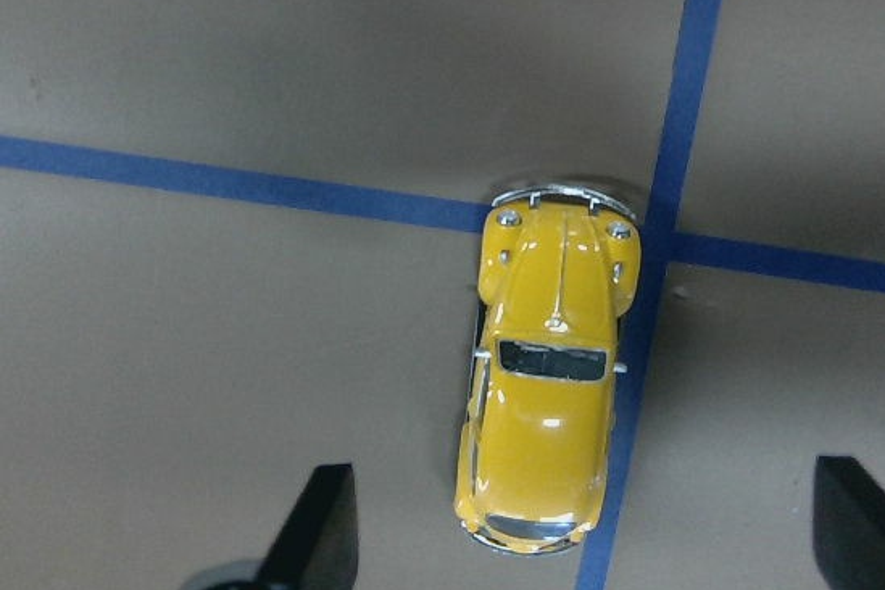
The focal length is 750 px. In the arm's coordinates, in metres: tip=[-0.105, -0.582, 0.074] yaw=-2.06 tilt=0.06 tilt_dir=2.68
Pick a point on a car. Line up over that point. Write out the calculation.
Car: pixel (560, 252)
Going straight down, the gripper lands at: (566, 394)
Error right in the picture ≈ -0.001 m
Error up in the picture ≈ 0.037 m
Picture right, in the arm's axes = (cos(yaw), sin(yaw)) = (cos(-2.06), sin(-2.06)) = (-0.470, -0.883)
Picture up, in the arm's axes = (-sin(yaw), cos(yaw)) = (0.883, -0.470)
Move = error right * picture right + error up * picture up = -0.001 * (-0.470, -0.883) + 0.037 * (0.883, -0.470) = (0.033, -0.017) m
Target = tip + move = (-0.105, -0.582) + (0.033, -0.017) = (-0.072, -0.599) m
Distance to move = sqrt(0.033^2 + (-0.017)^2) = 0.037 m
Lined up before moving (within 0.02 m)? 0.037 >= 0.02, so no
